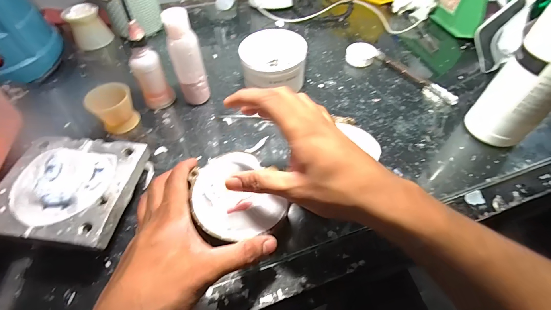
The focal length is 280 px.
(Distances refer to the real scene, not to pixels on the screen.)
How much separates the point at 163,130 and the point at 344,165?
26.9 centimetres

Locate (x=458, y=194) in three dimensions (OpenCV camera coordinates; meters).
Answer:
(0.212, 0.046, 0.322)

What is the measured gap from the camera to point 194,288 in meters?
0.207

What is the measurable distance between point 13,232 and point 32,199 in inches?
1.27

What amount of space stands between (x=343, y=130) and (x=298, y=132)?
13.8cm

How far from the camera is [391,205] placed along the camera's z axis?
0.673 ft

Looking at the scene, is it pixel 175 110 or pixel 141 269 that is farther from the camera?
pixel 175 110

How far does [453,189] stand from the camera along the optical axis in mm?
325

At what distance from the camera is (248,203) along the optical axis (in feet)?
0.895

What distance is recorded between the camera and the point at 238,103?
25.1 cm

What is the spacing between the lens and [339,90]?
0.430 m

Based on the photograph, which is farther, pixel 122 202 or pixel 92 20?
pixel 92 20

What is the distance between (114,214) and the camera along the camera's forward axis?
0.266 meters

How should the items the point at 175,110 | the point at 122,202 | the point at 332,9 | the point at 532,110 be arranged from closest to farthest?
the point at 122,202 → the point at 532,110 → the point at 175,110 → the point at 332,9

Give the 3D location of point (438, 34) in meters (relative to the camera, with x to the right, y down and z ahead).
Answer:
(0.328, -0.243, 0.558)

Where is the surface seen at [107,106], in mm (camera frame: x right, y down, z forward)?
(-210, -61, 347)

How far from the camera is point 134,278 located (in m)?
0.198

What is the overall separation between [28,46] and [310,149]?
465mm

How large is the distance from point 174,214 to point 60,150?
0.171 metres

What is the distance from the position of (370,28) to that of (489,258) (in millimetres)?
478

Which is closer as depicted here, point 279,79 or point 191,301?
point 191,301

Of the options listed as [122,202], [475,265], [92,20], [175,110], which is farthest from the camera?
[92,20]

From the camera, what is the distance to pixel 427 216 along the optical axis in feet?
0.670
